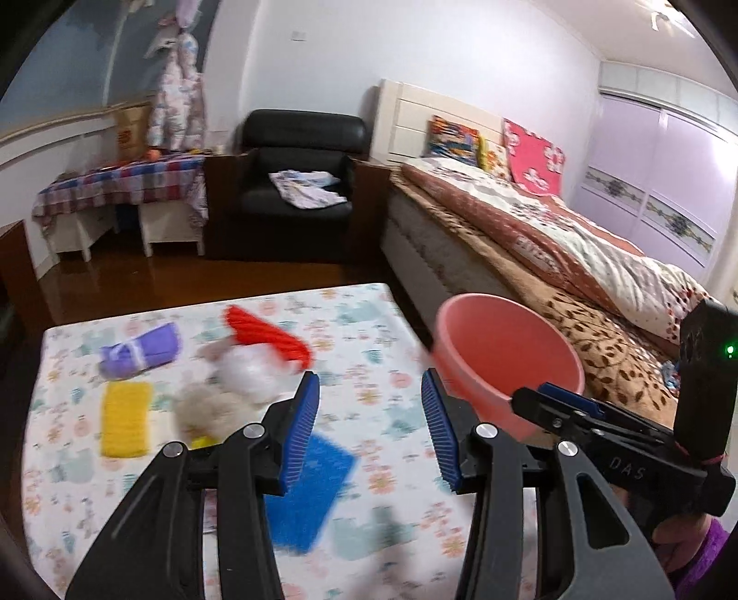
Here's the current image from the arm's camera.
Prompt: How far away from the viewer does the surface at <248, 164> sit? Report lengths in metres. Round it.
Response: Approx. 1.2 m.

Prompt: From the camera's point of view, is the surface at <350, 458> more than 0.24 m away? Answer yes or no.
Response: No.

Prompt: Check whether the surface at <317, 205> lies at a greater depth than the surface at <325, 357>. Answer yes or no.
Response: Yes.

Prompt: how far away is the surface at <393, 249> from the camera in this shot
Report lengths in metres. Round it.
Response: Approx. 1.3 m.

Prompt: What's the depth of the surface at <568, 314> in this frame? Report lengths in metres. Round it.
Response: Approx. 0.5 m.

